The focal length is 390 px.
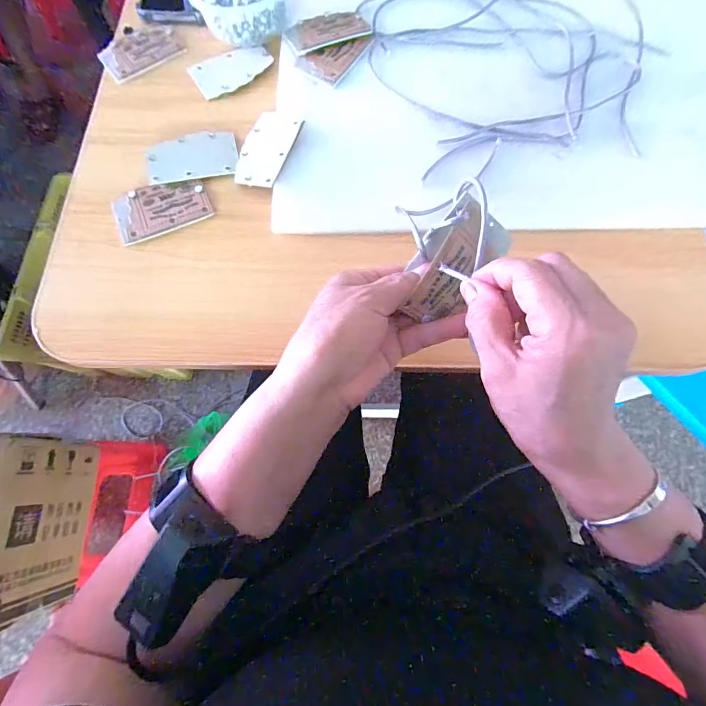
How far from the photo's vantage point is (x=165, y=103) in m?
0.407

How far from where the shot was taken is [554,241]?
35.8 cm

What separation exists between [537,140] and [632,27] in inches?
7.85

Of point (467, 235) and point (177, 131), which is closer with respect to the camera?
point (467, 235)

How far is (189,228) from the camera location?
35.7cm

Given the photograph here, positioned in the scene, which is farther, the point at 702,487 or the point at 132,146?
the point at 702,487

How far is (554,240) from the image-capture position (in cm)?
35.8

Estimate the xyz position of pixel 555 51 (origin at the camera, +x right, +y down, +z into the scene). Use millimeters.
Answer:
(212, -314, 410)

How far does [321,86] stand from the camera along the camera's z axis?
0.400 metres

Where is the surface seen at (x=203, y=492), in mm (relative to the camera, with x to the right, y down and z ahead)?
(-87, 81, 228)

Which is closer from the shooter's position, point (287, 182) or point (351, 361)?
point (351, 361)

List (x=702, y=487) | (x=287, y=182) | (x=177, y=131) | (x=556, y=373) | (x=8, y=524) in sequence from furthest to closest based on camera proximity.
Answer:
(x=702, y=487) → (x=8, y=524) → (x=177, y=131) → (x=287, y=182) → (x=556, y=373)

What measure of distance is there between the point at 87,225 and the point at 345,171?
24.0cm

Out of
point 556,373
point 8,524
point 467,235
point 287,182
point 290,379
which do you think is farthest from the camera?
point 8,524

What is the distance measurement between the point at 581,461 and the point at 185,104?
0.475 m

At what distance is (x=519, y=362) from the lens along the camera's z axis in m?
0.202

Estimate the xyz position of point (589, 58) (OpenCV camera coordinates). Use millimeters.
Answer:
(246, -307, 409)

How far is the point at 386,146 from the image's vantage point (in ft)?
1.226

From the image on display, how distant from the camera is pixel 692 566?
0.212 metres

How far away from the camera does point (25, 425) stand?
3.193 feet

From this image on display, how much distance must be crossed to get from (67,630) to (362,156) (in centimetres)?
41.7

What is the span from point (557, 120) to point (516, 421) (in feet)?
1.091

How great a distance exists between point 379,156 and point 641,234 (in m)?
0.248
